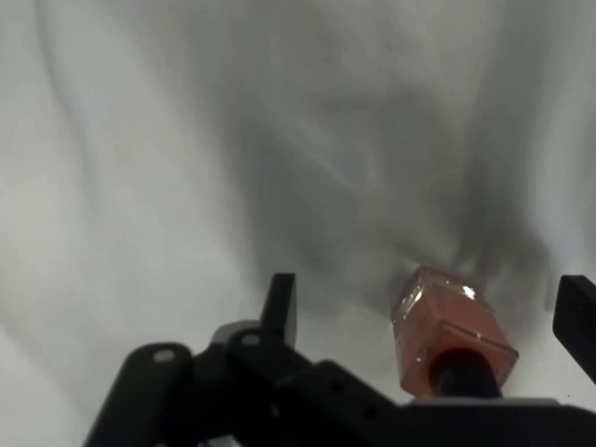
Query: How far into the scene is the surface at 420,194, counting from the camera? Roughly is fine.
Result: approximately 17 centimetres
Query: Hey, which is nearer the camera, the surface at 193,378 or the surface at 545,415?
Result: the surface at 545,415
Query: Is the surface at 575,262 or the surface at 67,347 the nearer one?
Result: the surface at 575,262
